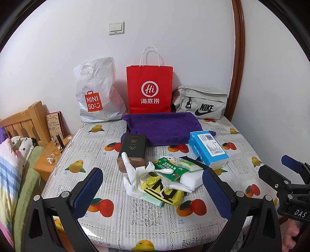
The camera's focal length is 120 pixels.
[INFO] viewer distance to the blue tissue pack located at (208, 148): 0.371 m
[INFO] viewer distance to the table located at (135, 222): 0.229 m
[INFO] the purple fabric tray located at (164, 125) vs the white sponge block located at (191, 179) farther: The purple fabric tray
[INFO] the dark tin located at (133, 150) to the spot at (188, 207) depth separation: 0.086 m
[INFO] far object the white glove located at (135, 174) vs the spot at (188, 39): The spot at (188, 39)
[INFO] lens-to-spot at (66, 120) distance: 0.734 m
